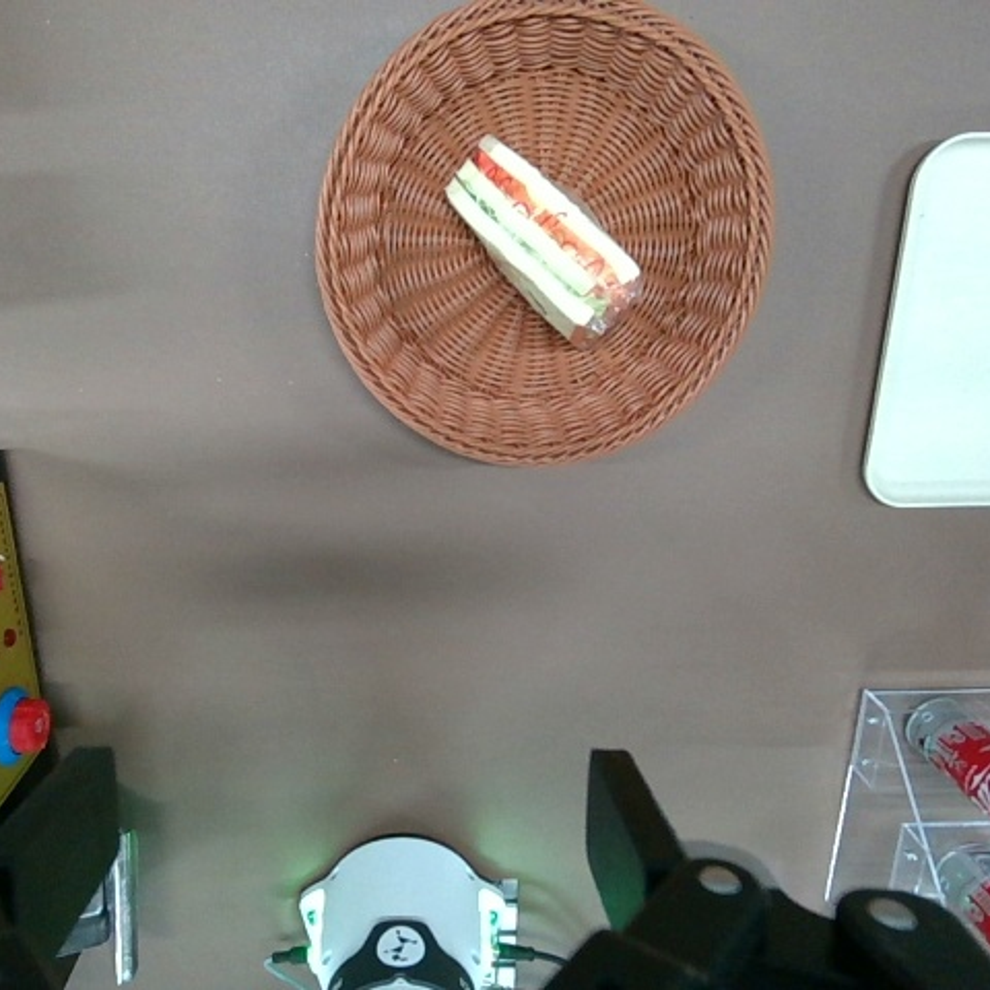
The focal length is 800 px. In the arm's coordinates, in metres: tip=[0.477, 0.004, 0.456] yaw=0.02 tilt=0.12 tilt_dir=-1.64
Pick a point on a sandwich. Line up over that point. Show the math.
Sandwich: at (541, 242)
Spot straight below the gripper: (402, 416)
Gap right in the picture ≈ 0.085 m
Gap up in the picture ≈ 0.112 m
Picture right, in the arm's axes = (cos(yaw), sin(yaw)) = (cos(0.02), sin(0.02)) = (1.000, 0.020)
Picture up, in the arm's axes = (-sin(yaw), cos(yaw)) = (-0.020, 1.000)
Move = gap right * picture right + gap up * picture up = 0.085 * (1.000, 0.020) + 0.112 * (-0.020, 1.000) = (0.083, 0.114) m
New position = tip + move = (0.477, 0.004) + (0.083, 0.114) = (0.560, 0.118) m
Distance to move = sqrt(0.083^2 + 0.114^2) = 0.141 m
Lined up before moving (within 0.02 m)? 0.141 >= 0.02, so no
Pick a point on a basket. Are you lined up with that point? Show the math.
Basket: at (413, 351)
Spot straight below the gripper: (402, 416)
Gap right in the picture ≈ 0.007 m
Gap up in the picture ≈ 0.041 m
Picture right, in the arm's axes = (cos(yaw), sin(yaw)) = (cos(0.02), sin(0.02)) = (1.000, 0.020)
Picture up, in the arm's axes = (-sin(yaw), cos(yaw)) = (-0.020, 1.000)
Move = gap right * picture right + gap up * picture up = 0.007 * (1.000, 0.020) + 0.041 * (-0.020, 1.000) = (0.006, 0.041) m
New position = tip + move = (0.477, 0.004) + (0.006, 0.041) = (0.483, 0.045) m
Distance to move = sqrt(0.006^2 + 0.041^2) = 0.041 m
Lined up (within 0.02 m)? 0.041 >= 0.02, so no
